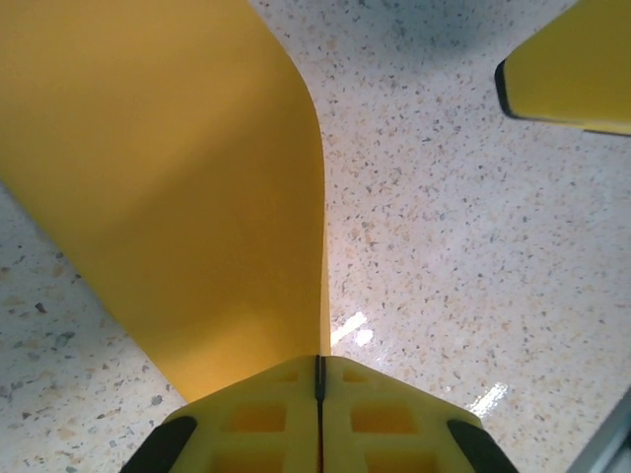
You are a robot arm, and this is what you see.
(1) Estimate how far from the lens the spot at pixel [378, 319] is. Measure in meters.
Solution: 0.173 meters
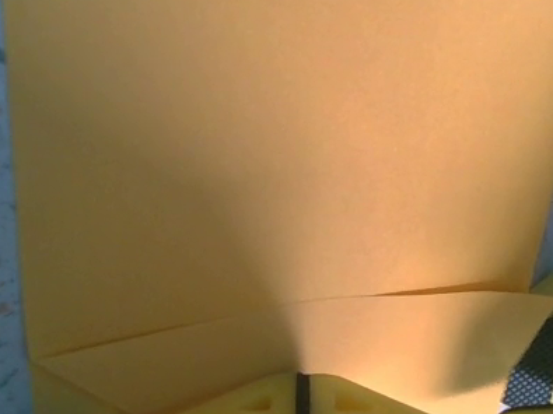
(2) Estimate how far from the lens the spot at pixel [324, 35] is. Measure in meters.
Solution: 0.073 meters
